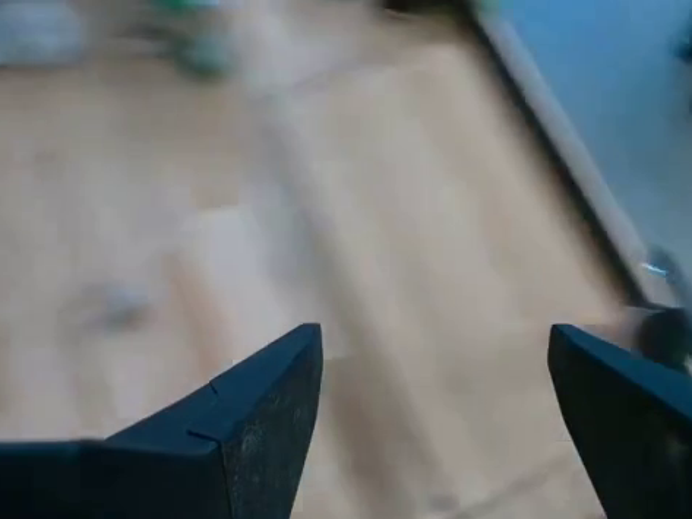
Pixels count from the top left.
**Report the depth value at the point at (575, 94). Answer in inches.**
~55.0 inches

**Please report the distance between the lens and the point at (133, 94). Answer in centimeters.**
~52.0 centimeters

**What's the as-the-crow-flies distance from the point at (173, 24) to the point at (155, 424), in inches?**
~22.6 inches

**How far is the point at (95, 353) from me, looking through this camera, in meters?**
~0.451 meters

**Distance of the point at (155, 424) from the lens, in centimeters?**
~6.4 centimeters

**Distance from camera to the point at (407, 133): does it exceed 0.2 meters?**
Yes

